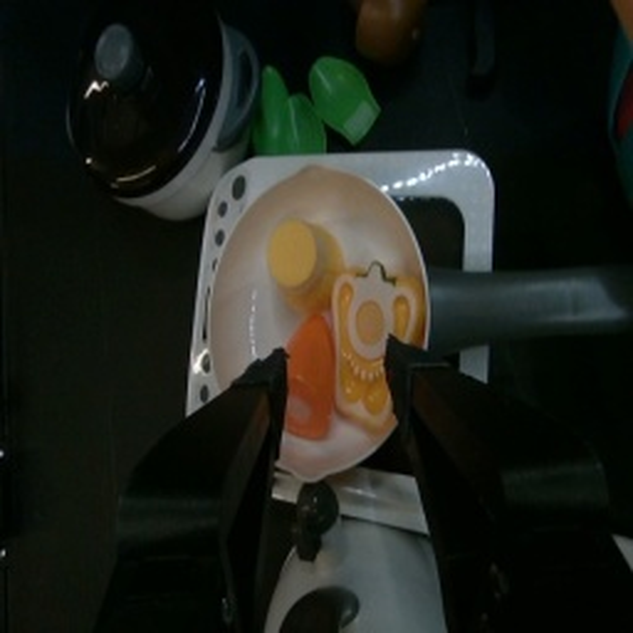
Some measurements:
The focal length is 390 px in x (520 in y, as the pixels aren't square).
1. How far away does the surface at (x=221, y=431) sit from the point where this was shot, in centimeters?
8.9
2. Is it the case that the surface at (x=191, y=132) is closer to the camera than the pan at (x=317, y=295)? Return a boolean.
false
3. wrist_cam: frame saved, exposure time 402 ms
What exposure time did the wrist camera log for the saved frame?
The logged exposure time was 402 ms.
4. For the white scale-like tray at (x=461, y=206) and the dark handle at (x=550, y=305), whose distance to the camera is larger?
white scale-like tray
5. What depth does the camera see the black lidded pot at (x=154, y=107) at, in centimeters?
23.0
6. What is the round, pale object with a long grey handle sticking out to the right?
A toy frying pan
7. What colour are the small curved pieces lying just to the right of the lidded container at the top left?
They are bright green.
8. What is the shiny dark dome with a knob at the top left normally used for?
Covering a pot while cooking
